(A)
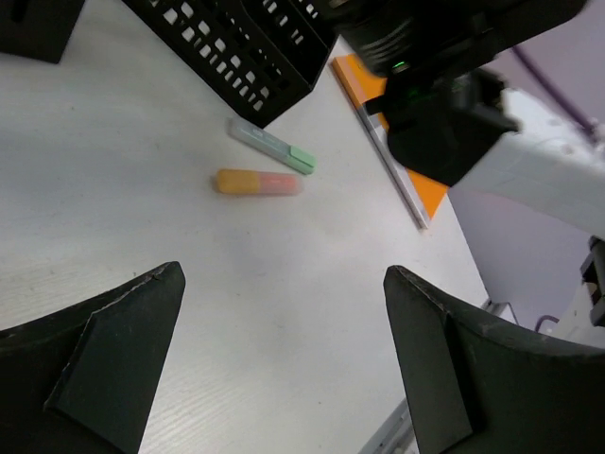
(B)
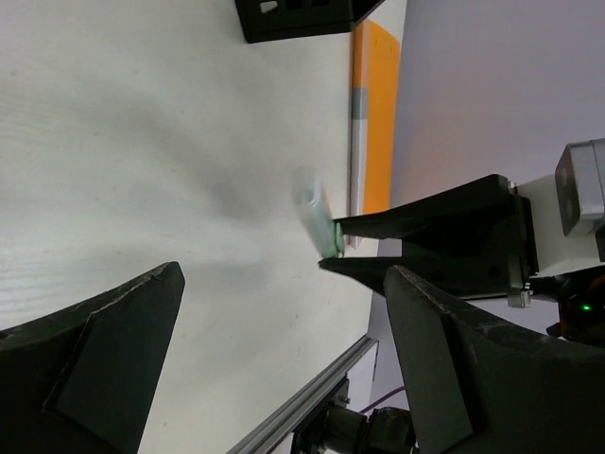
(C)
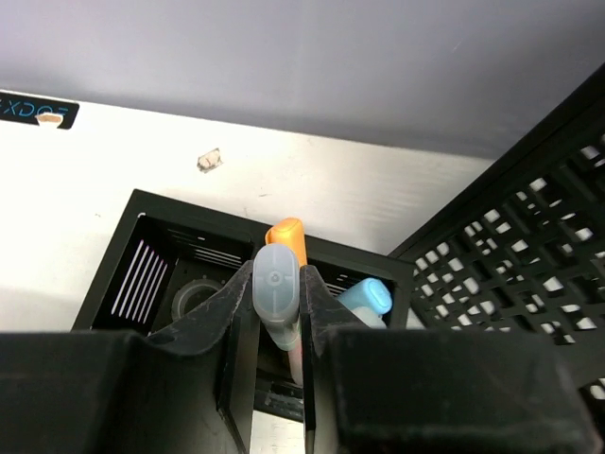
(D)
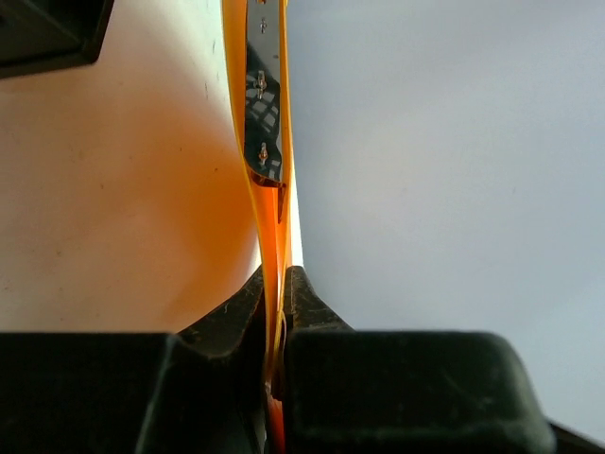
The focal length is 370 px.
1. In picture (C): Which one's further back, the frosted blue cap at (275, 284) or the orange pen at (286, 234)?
The orange pen.
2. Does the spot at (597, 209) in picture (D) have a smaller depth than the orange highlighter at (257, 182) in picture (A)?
No.
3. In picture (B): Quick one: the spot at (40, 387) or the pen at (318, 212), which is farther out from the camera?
The pen at (318, 212).
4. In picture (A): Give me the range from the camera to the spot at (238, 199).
37.6 centimeters.
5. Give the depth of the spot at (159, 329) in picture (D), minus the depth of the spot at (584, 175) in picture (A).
4.6 centimeters.
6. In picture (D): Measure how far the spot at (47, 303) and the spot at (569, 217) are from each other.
58.0 centimeters.
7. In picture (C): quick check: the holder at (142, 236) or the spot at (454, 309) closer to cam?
The holder at (142, 236).
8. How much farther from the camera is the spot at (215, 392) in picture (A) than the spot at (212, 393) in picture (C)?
23.5 centimeters.
